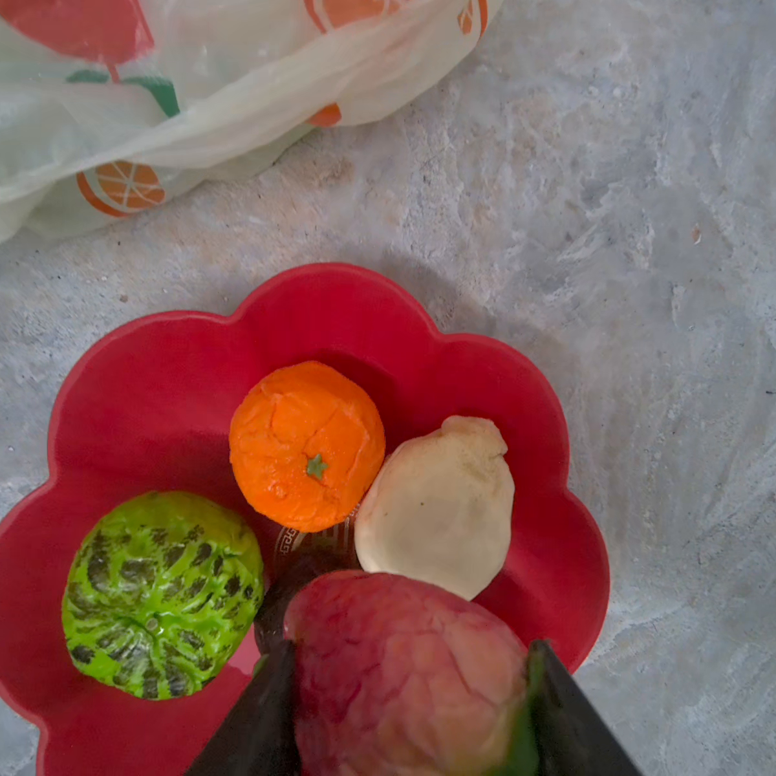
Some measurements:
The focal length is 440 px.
**Seen from the camera, which is farther off, the red flower plate at (150, 376) or the green ball at (160, 595)?**
the red flower plate

**What's the camera's distance to the cream bulb at (435, 503)?**
17.5 centimeters

**Before I do anything, I need to know how wide the green ball at (160, 595) is.**
6.6 centimeters

**Now find how far the cream bulb at (435, 503) is from the red flower plate at (150, 376).**
12.8 centimeters

